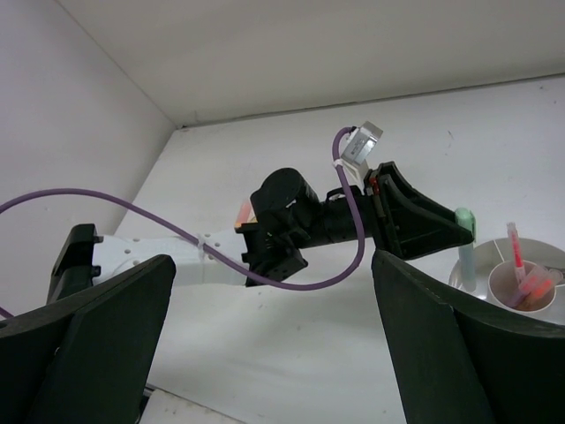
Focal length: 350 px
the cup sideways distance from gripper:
25.8 cm to the right
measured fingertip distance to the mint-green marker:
32.1 cm
